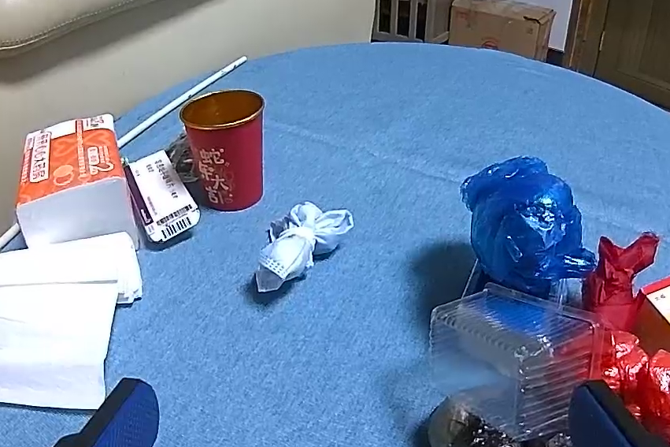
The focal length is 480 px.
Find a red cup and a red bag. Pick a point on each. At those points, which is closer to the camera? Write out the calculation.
Red cup: at (232, 175), depth ≈ 37.2 cm
Red bag: at (608, 296), depth ≈ 26.1 cm
Depths: 26.1 < 37.2
Closer: red bag
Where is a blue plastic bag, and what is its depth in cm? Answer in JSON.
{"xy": [525, 217], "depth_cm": 23.7}
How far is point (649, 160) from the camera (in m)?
0.490
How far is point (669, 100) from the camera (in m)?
2.208
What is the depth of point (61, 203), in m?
0.296
